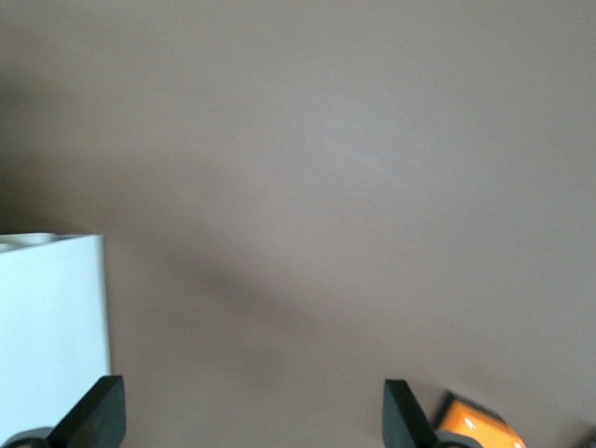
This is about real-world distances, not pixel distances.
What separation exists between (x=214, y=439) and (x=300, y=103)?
421 millimetres

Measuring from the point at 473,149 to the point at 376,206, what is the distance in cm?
12.6

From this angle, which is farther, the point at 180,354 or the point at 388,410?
the point at 180,354

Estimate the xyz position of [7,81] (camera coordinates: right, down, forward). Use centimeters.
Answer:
(-34.1, -16.7, 50.7)

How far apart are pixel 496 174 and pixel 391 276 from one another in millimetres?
165

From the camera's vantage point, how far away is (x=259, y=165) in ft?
1.67

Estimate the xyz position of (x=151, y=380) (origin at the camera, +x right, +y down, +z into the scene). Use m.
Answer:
(-0.181, 0.193, 0.537)

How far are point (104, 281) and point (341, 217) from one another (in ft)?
0.97

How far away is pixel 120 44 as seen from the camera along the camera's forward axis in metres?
0.50

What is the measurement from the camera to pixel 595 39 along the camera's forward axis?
0.49 m

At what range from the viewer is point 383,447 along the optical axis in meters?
0.54

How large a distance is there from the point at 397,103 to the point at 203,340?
35.8 cm

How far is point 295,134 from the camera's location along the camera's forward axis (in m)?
0.51

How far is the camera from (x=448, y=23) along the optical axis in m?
0.49

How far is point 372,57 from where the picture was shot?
49.7 centimetres

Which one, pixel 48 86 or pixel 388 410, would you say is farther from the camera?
pixel 48 86

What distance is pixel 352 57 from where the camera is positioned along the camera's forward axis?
0.50 meters

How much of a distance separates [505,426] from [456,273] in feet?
0.57

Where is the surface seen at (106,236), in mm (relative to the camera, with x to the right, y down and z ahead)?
(-229, 14, 522)

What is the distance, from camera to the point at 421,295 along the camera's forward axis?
520 mm
